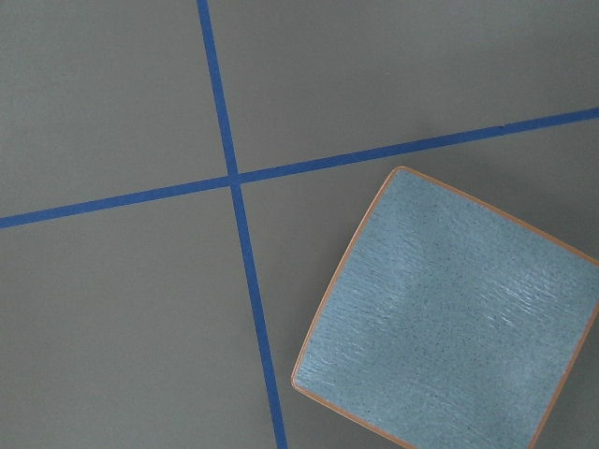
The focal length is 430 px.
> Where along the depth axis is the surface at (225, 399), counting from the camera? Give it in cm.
42.5
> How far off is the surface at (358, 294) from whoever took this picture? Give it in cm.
37.0
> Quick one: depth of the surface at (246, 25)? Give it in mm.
435
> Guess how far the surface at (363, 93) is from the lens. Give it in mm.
433
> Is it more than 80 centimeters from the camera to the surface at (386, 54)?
No.
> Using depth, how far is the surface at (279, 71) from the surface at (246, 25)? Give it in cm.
5.7
